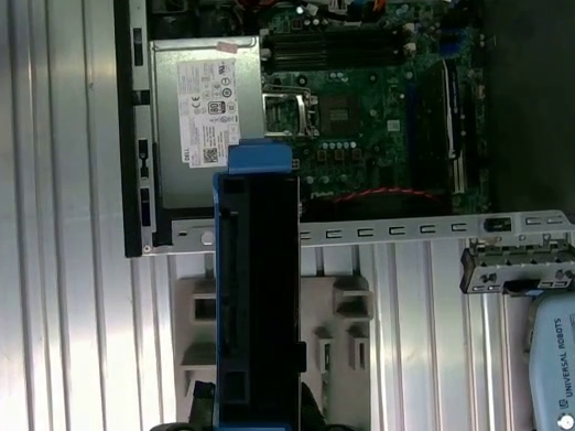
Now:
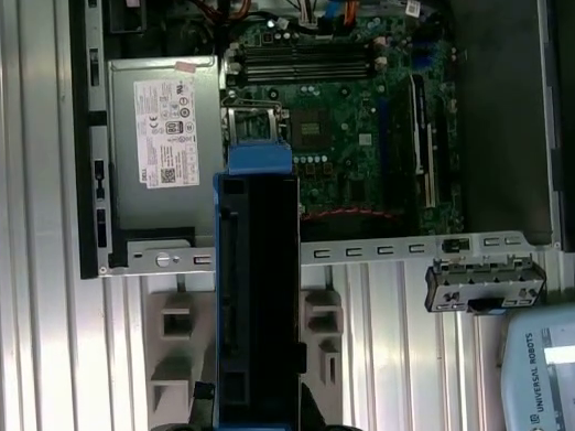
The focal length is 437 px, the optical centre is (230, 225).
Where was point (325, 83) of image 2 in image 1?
[354, 69]
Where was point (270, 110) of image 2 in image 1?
[299, 96]
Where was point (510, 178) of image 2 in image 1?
[543, 161]
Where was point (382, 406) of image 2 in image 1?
[410, 392]
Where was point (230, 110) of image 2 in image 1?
[263, 95]
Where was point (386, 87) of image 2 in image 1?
[414, 73]
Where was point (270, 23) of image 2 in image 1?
[299, 9]
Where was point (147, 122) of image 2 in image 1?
[189, 102]
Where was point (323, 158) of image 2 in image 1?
[352, 144]
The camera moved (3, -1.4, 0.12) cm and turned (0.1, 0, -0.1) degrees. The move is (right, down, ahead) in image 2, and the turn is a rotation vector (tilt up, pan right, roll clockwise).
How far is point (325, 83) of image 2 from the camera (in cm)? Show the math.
Match in image 1: (354, 69)
Lens distortion: small
With the camera's turn undone = (354, 69) rotated by (-0.1, 0, 0.1) degrees = (354, 70)
Disparity in x = 354 - 325 = 29 px
Pixels from centre = 354 - 230 = 124 px
Depth = (focal length * move right - pixels from centre * move ahead) / disparity = (437 * 3 - 124 * 0.12) / 29 = (1311 - 14.88) / 29 = 1296.12 / 29 = 44.7 cm
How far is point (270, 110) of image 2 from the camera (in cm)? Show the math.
Match in image 1: (299, 96)
Lens distortion: small
With the camera's turn undone = (299, 96) rotated by (-0.1, 0, 0.1) degrees = (299, 97)
Disparity in x = 299 - 270 = 29 px
Pixels from centre = 299 - 230 = 69 px
Depth = (focal length * move right - pixels from centre * move ahead) / disparity = (437 * 3 - 69 * 0.12) / 29 = (1311 - 8.28) / 29 = 1302.72 / 29 = 44.9 cm
